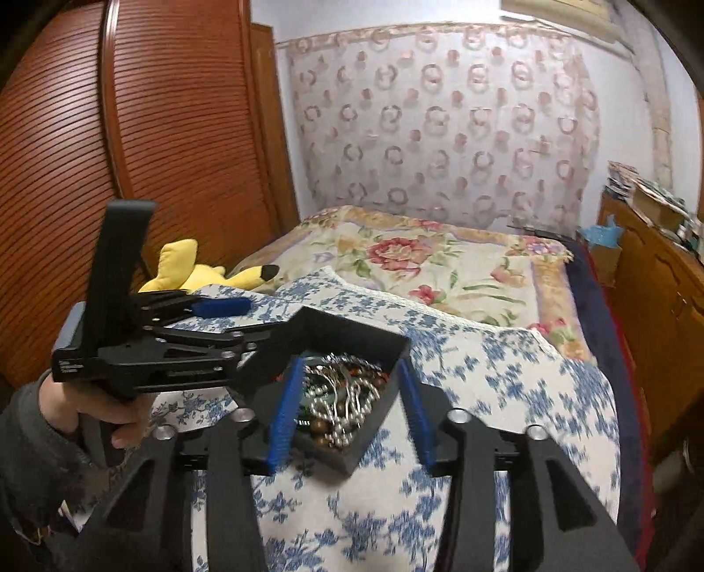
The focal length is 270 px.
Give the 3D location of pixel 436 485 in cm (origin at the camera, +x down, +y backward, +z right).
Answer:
(15.6, -17.6, 7.1)

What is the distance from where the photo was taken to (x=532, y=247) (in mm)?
1002

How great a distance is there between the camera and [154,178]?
674mm

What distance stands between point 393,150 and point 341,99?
0.575 meters

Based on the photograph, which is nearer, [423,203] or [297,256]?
[297,256]

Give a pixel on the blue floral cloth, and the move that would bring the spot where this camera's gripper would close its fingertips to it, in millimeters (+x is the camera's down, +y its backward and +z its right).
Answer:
(506, 396), offset (66, -103, 159)

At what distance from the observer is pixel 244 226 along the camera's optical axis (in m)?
1.146

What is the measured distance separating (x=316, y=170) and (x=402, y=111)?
87.7 cm

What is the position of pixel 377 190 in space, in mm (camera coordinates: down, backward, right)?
(-829, -1997, 207)

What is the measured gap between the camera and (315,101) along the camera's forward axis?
5.605ft

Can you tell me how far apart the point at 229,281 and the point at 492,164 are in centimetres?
177.6

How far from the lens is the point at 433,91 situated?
138.3 centimetres

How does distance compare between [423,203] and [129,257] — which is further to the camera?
[423,203]

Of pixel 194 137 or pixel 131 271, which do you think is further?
pixel 194 137

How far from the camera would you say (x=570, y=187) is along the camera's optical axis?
129.5 cm

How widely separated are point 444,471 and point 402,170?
204.6 cm

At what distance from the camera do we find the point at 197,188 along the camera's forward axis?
86.4 centimetres

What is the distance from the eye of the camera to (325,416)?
216mm
